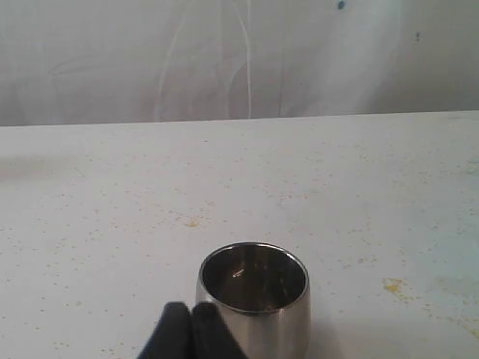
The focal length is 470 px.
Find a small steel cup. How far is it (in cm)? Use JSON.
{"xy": [257, 284], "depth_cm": 32.9}
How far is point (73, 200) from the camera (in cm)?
52.4
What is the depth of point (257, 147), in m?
0.63
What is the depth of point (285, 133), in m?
0.67
